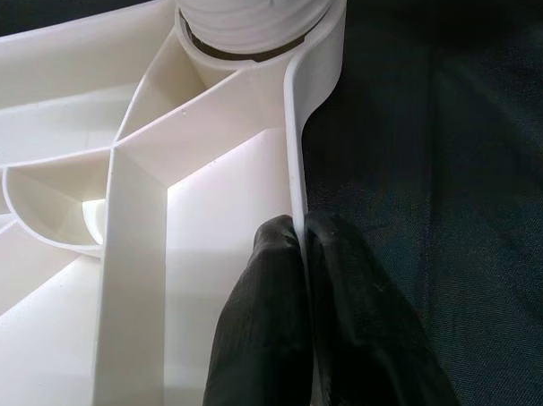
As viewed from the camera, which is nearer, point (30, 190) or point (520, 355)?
point (520, 355)

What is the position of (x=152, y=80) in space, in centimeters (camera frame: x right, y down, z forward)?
(-4.6, -4.8, 14.1)

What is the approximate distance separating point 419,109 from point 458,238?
0.164ft

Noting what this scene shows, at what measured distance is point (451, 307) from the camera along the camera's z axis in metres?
0.11

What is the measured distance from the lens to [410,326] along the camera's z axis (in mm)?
63

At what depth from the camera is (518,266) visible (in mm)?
111

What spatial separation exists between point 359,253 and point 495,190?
3.12 inches

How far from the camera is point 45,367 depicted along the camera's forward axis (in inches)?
5.18

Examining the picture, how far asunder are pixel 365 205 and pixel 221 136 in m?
0.06

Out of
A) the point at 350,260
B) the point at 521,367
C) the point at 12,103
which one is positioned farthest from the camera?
the point at 12,103

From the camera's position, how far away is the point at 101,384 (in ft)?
0.34

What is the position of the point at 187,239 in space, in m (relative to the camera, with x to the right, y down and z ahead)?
(-0.032, 0.014, 0.138)

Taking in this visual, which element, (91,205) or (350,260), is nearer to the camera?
(350,260)

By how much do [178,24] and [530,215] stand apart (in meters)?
0.13

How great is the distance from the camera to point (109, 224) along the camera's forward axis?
0.398ft

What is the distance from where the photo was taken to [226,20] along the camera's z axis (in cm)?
10.2

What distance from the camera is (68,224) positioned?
142 mm

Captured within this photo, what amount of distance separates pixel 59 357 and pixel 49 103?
0.408 feet

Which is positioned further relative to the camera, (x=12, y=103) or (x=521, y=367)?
(x=12, y=103)

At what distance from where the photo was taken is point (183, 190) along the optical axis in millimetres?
150

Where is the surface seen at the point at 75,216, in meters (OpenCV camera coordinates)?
(-0.079, 0.006, 0.146)

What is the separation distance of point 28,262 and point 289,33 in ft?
0.41

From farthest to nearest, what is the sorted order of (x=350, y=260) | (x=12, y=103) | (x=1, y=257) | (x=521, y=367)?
(x=12, y=103)
(x=1, y=257)
(x=521, y=367)
(x=350, y=260)
